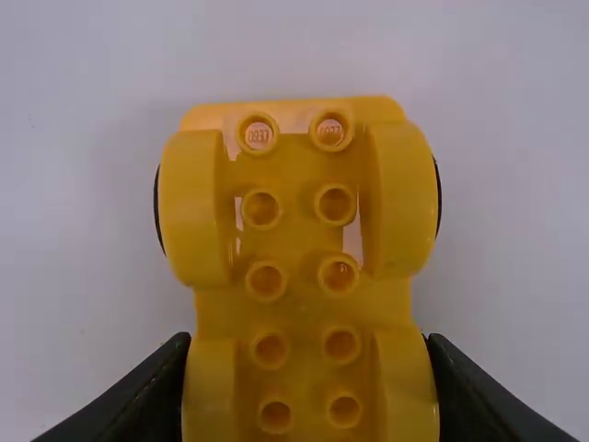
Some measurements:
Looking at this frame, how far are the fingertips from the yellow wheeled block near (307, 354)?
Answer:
~1.7 centimeters
